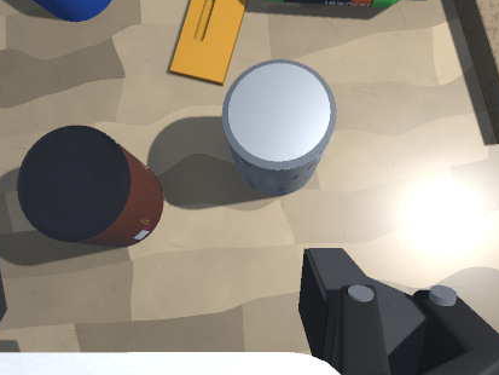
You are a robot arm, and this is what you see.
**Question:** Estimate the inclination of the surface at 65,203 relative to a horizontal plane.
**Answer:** 0 degrees

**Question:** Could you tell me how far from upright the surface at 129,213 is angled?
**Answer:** 0 degrees

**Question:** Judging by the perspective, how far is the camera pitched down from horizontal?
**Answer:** 81 degrees

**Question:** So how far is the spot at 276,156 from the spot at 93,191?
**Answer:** 11 centimeters

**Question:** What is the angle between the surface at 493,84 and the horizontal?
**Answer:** 90 degrees

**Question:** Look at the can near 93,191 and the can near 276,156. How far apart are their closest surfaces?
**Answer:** 6 centimeters

